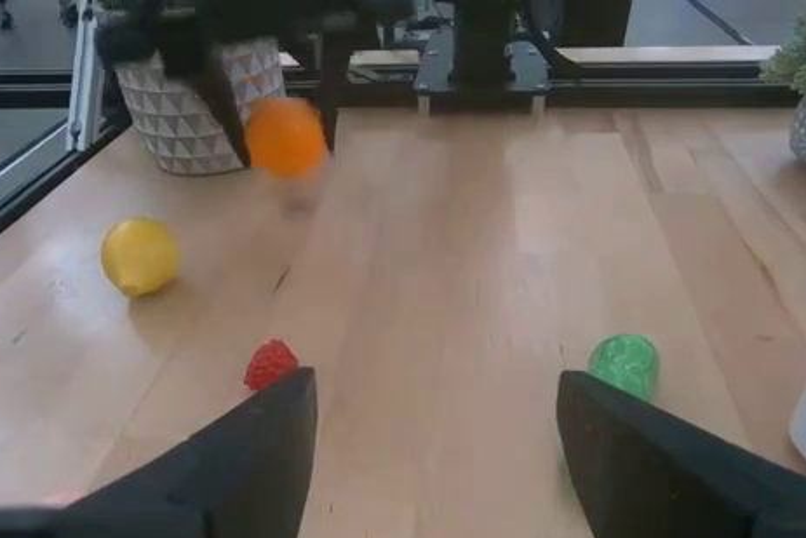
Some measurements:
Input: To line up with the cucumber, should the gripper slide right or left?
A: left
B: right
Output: B
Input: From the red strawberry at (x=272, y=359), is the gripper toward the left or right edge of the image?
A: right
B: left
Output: A
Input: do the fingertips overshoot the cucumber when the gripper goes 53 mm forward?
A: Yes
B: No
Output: B
